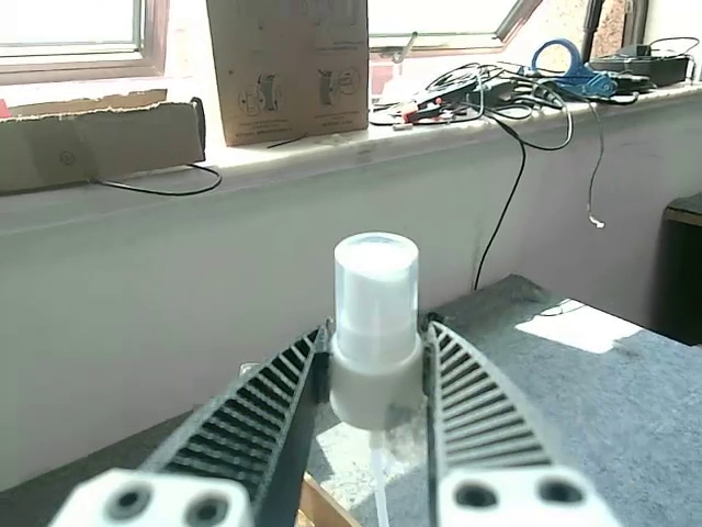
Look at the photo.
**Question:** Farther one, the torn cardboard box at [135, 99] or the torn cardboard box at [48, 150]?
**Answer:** the torn cardboard box at [135, 99]

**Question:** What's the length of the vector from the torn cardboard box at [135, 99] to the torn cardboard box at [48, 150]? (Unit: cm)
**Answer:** approximately 13.1 cm

